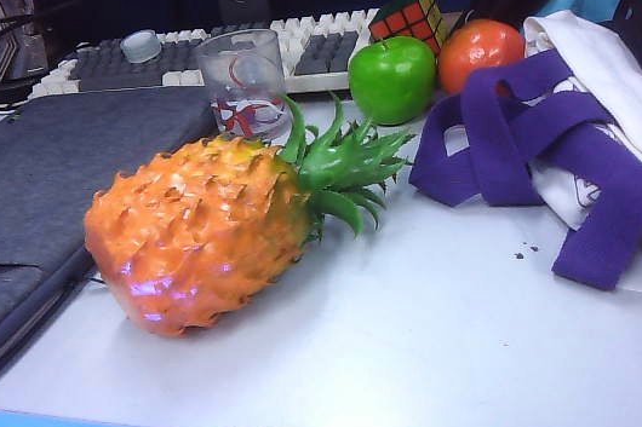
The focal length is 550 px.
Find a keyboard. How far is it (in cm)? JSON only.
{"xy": [181, 58], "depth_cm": 66.6}
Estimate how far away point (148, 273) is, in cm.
28.8
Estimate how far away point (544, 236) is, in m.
0.352
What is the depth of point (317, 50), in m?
0.604
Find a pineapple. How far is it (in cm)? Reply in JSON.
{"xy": [204, 234], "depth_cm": 29.1}
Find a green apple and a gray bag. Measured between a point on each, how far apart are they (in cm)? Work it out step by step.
Green apple: pixel (394, 78), depth ≈ 48.6 cm
Gray bag: pixel (5, 220), depth ≈ 44.9 cm
Difference in the image plane ≈ 34.6 cm
Depth difference = 48.6 - 44.9 = 3.7 cm
Distance = √(difference in the image plane² + depth difference²) = √(34.6² + 3.7²) = 34.8 cm
